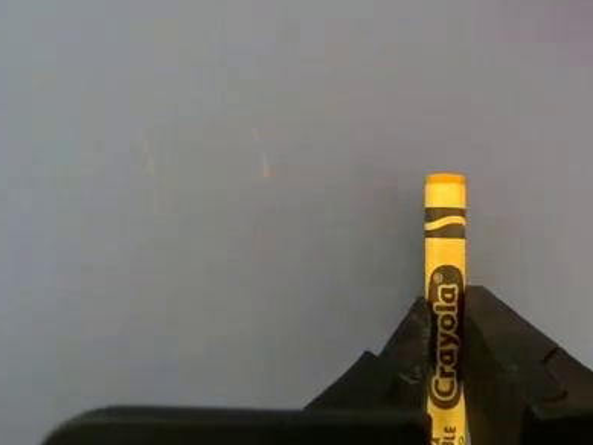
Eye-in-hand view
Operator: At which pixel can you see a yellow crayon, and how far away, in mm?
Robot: (442, 250), 93 mm
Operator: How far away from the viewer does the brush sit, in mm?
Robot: I can't spot any brush.
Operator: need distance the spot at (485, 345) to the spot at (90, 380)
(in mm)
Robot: Approximately 78 mm.
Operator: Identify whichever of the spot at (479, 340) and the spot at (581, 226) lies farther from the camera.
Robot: the spot at (581, 226)
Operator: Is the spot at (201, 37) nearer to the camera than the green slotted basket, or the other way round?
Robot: I can't spot any green slotted basket.
